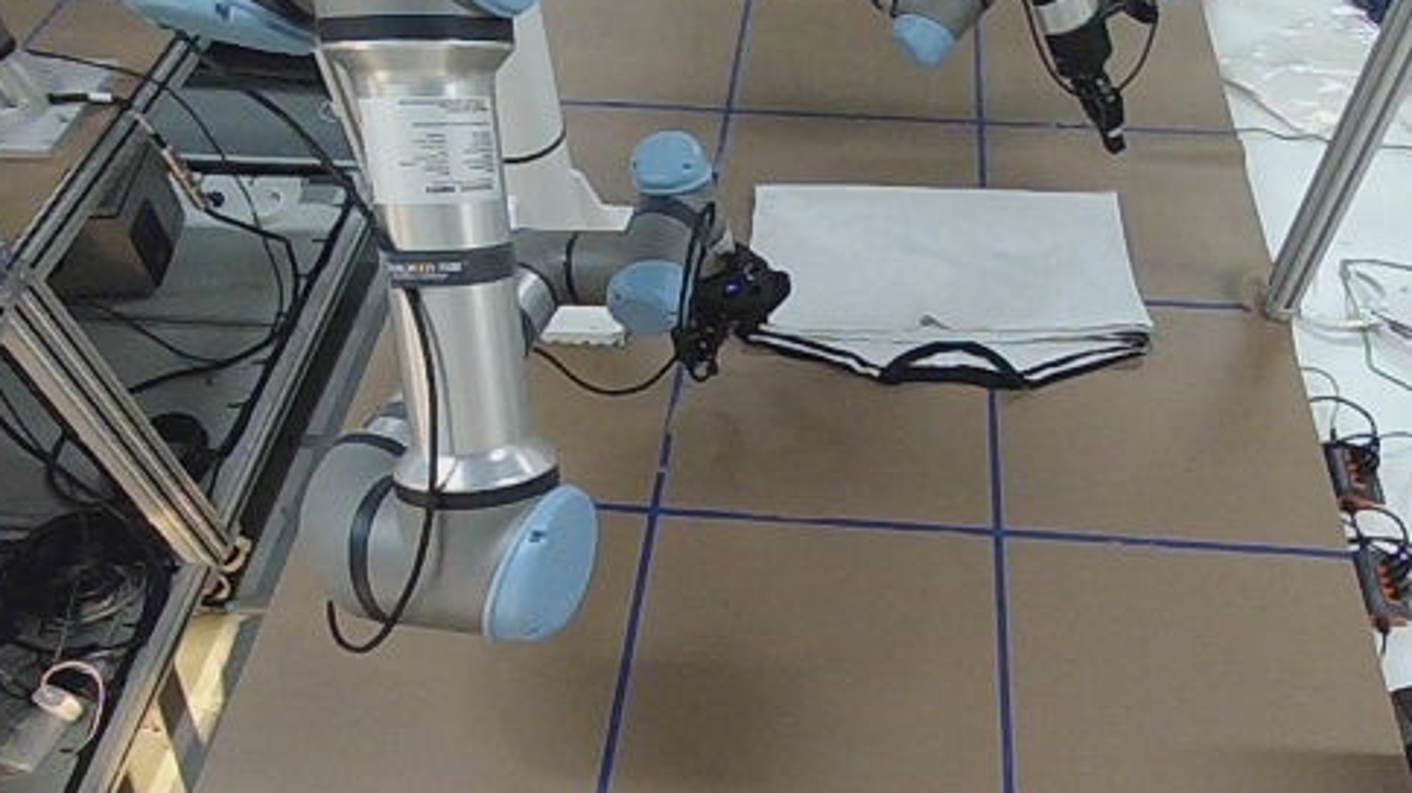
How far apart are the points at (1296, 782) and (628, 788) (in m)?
0.658
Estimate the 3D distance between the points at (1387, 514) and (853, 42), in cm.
115.2
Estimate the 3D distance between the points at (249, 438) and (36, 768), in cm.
75.2
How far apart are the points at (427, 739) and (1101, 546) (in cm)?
76.0
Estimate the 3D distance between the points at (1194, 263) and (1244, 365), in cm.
19.8
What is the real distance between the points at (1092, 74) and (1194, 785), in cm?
89.6
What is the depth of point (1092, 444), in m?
1.317
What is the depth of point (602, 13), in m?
1.873
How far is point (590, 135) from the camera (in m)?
1.665
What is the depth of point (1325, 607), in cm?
118.2
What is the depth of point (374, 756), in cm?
108.0
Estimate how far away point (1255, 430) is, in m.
1.331
